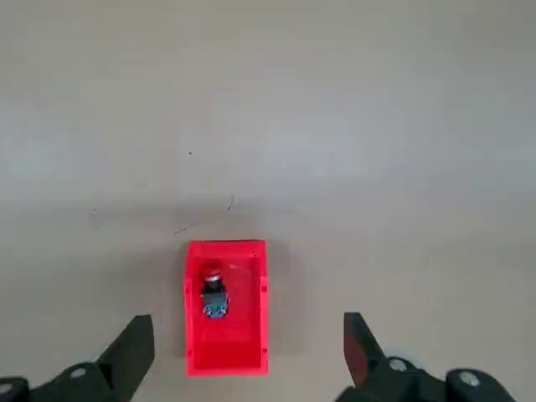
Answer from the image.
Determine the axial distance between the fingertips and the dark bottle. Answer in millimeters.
approx. 311 millimeters
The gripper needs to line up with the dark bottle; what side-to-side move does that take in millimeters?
75 millimeters to the left
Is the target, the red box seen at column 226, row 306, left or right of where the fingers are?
left
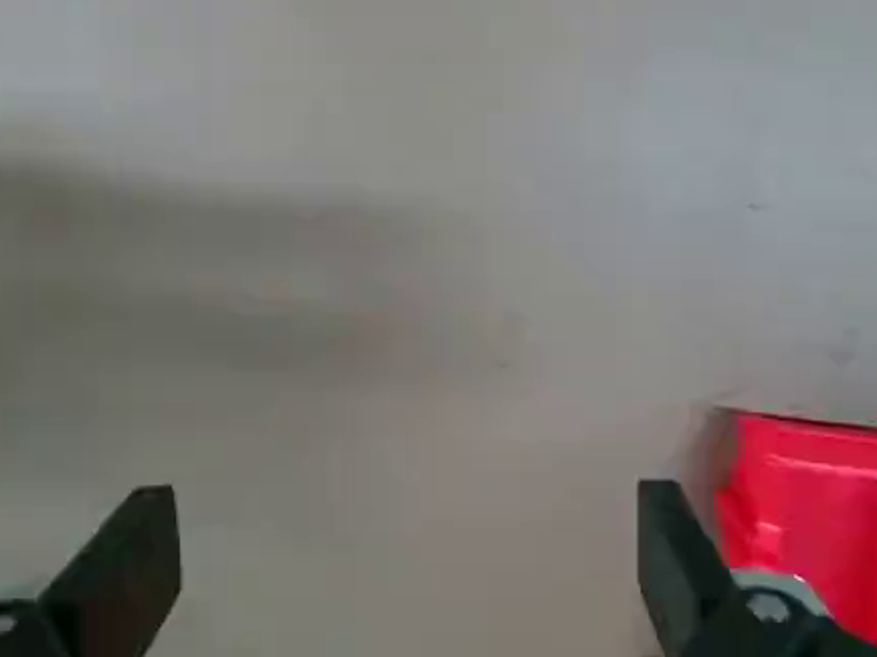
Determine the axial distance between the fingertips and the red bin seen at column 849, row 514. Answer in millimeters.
approx. 277 millimeters
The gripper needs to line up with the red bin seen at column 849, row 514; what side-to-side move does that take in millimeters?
234 millimeters to the right
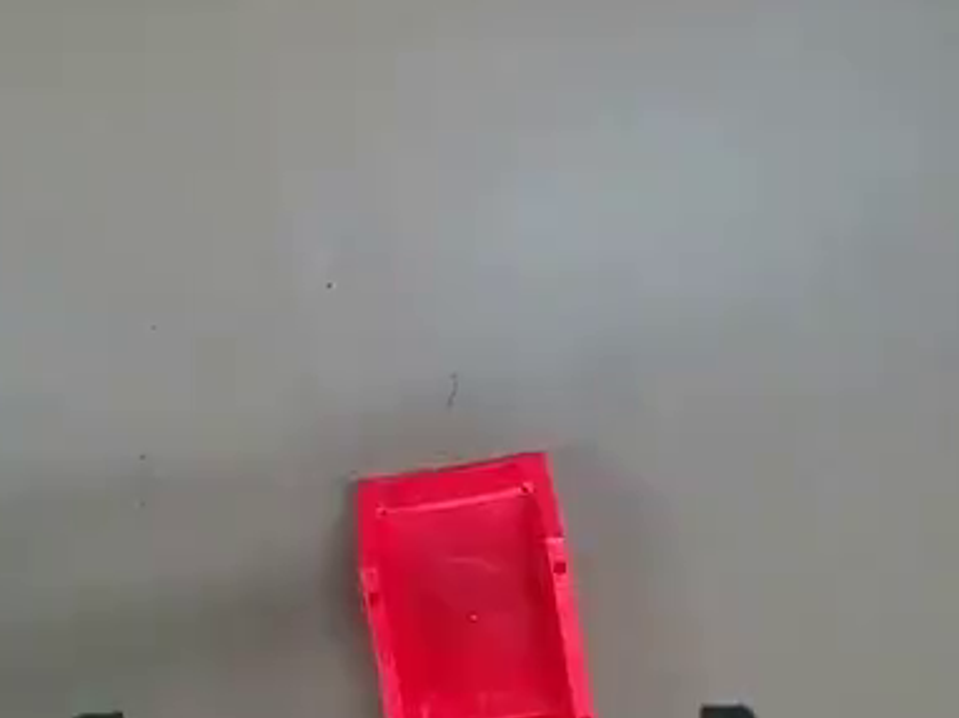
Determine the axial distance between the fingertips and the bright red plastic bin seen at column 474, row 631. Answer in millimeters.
approx. 420 millimeters
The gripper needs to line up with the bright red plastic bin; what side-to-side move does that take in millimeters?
6 millimeters to the right
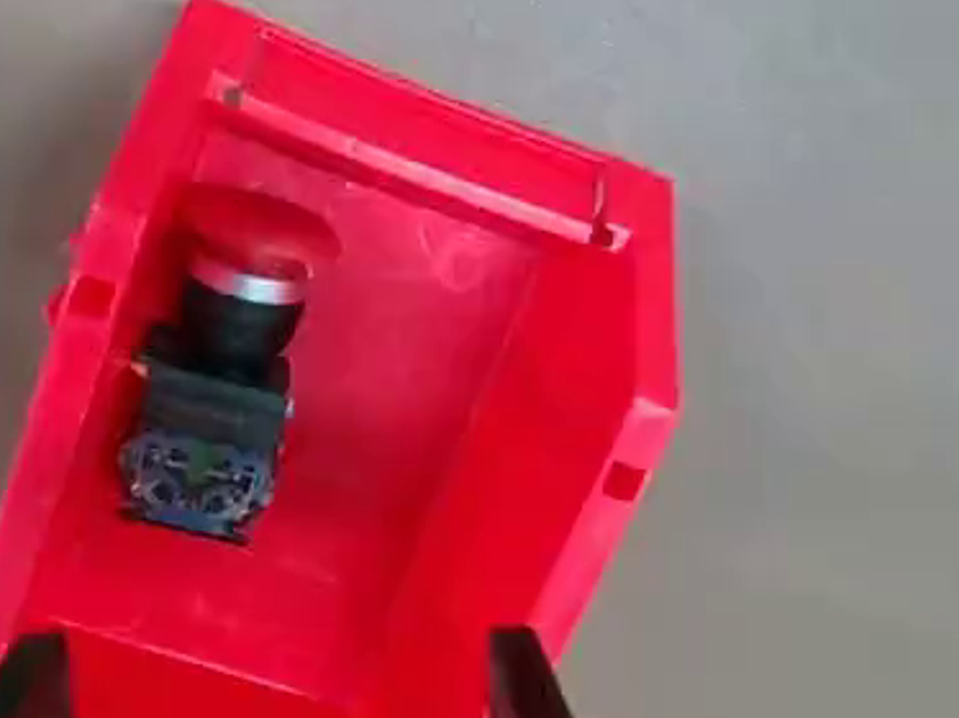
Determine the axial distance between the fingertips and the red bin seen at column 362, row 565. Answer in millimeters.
approx. 100 millimeters
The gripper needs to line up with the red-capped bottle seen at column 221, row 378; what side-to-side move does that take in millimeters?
17 millimeters to the left
